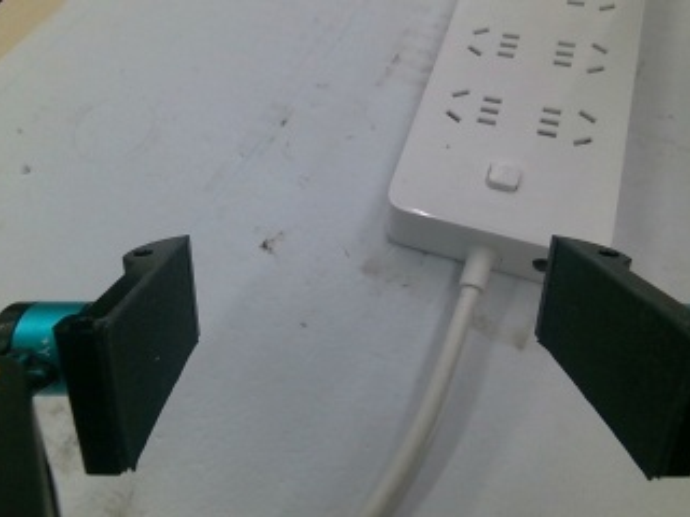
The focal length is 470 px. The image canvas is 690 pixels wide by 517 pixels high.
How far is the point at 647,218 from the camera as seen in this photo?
0.215 meters

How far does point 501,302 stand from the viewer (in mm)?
199

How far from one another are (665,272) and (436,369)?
0.358ft

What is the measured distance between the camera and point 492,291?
202mm

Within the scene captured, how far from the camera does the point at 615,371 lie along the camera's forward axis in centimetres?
8.4

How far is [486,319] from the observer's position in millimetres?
195

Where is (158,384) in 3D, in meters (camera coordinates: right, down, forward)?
(-0.034, 0.023, 0.084)

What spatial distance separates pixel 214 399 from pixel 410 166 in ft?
0.413

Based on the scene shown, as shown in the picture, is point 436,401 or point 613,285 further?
point 436,401

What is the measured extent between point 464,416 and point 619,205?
12.5 cm

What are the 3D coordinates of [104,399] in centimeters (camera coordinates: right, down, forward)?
(-3.6, 2.1, 6.9)

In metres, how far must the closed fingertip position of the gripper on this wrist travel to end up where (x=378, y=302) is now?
0.090

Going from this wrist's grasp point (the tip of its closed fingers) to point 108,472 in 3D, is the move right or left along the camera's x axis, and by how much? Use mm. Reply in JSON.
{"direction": "left", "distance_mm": 43}

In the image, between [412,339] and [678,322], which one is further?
[412,339]

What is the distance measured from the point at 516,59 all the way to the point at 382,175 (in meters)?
0.086

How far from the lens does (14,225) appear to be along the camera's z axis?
236 mm

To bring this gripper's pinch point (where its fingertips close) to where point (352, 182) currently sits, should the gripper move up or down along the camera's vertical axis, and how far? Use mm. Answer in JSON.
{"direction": "up", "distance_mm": 45}

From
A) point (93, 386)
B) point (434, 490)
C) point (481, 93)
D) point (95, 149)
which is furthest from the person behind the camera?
point (95, 149)

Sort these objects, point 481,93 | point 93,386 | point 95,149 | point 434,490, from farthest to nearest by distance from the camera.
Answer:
point 95,149, point 481,93, point 434,490, point 93,386

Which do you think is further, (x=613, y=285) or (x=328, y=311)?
(x=328, y=311)

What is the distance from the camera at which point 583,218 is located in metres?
0.182

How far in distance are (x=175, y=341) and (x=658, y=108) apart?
26.8cm

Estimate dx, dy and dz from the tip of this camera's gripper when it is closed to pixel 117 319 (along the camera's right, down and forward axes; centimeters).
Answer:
(-4.0, 0.3, -4.3)

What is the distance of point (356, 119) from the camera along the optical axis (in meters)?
0.257

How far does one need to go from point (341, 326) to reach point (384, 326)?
0.018 metres

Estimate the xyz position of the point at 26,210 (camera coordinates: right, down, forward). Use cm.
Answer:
(-17.1, -2.6, 24.1)

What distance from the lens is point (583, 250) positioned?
0.312 ft
